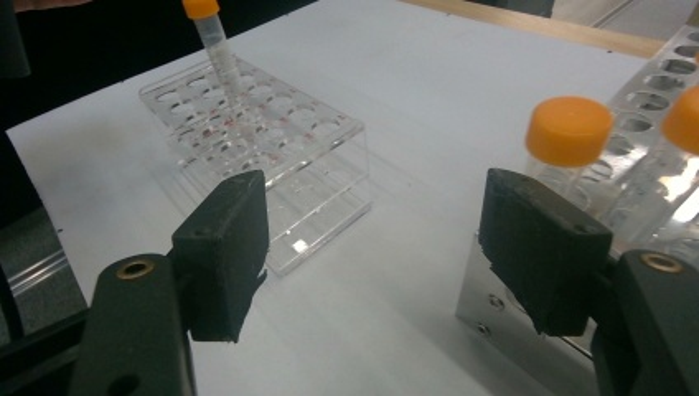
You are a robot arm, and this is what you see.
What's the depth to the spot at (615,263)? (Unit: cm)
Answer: approximately 7.2 cm
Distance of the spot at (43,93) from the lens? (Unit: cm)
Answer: approximately 80.0 cm
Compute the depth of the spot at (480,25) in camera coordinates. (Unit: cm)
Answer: approximately 44.7 cm
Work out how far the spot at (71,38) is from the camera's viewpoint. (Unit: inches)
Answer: approximately 29.3 in
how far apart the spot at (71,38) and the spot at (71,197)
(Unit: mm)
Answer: approximately 659 mm
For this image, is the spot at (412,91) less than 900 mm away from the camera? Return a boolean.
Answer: true
